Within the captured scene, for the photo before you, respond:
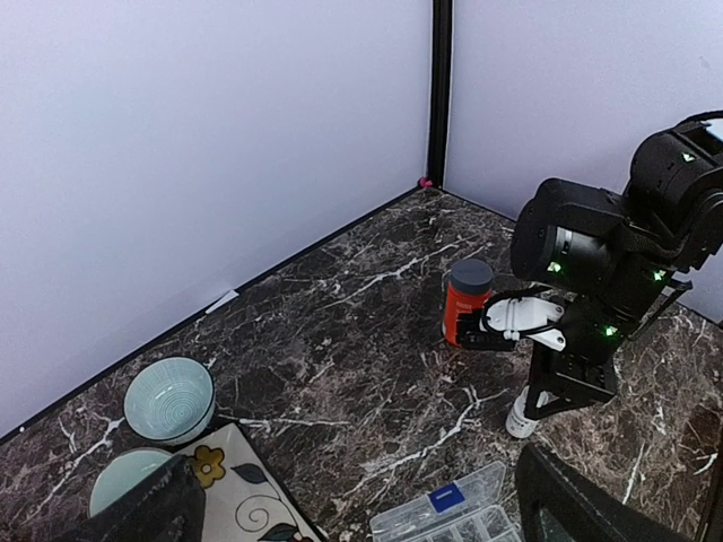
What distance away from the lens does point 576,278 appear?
0.718 feet

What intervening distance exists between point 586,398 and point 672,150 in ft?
0.653

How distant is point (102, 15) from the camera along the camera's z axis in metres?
0.301

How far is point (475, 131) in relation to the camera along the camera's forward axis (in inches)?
30.34

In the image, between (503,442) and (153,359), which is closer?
(503,442)

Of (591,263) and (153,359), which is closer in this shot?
(591,263)

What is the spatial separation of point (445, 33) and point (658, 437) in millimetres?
790

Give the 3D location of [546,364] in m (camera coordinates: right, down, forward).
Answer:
(0.160, 0.075, 0.287)

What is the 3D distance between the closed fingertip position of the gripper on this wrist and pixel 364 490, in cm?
30.8

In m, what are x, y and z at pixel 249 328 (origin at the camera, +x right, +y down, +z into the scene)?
(-0.146, 0.078, 0.534)

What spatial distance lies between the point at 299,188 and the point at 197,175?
18.9 centimetres

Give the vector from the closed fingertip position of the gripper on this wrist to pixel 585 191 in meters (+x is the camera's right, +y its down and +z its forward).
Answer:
(0.152, -0.108, 0.128)

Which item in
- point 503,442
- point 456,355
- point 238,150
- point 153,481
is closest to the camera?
point 153,481

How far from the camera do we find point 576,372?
10.45 inches

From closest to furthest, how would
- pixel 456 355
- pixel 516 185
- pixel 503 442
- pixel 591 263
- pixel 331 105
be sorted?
pixel 591 263
pixel 503 442
pixel 456 355
pixel 331 105
pixel 516 185

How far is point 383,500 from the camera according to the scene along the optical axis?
342 millimetres

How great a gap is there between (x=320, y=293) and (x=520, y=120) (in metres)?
0.514

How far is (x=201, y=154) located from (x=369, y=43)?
352 millimetres

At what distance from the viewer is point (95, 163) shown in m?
0.379

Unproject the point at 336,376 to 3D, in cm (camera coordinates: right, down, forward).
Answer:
(-2.0, 12.7, 46.6)

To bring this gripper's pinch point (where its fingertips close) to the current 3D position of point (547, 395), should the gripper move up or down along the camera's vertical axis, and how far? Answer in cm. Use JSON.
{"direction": "down", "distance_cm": 6.2}

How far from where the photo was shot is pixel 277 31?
467 millimetres

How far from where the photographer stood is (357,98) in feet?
2.078

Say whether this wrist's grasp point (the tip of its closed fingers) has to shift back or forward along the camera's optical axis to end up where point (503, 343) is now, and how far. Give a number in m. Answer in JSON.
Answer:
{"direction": "forward", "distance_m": 0.213}

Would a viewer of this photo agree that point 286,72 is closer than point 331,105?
Yes

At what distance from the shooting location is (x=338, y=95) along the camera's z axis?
1.965 feet

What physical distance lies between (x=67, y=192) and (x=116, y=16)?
0.213m
